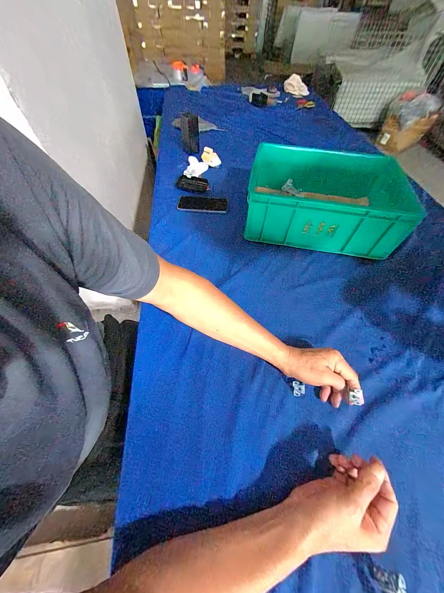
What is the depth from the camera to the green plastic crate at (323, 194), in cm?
64.4
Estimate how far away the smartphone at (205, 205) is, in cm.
72.4
